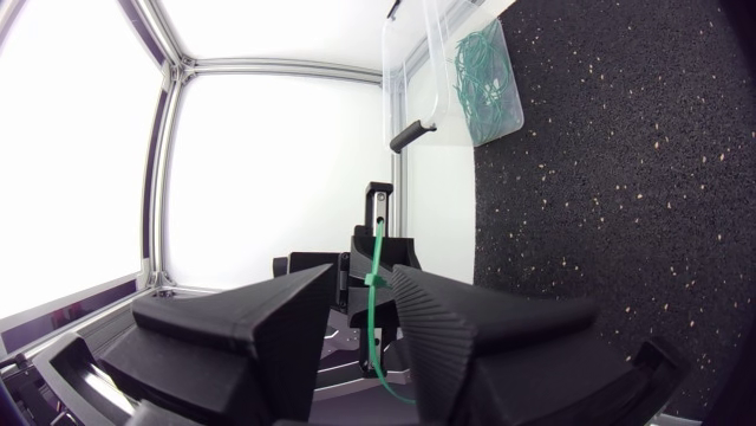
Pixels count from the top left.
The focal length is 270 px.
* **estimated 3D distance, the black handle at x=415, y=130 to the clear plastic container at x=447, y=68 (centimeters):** 9.0
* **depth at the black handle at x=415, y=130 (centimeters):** 32.9
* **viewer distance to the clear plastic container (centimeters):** 28.0
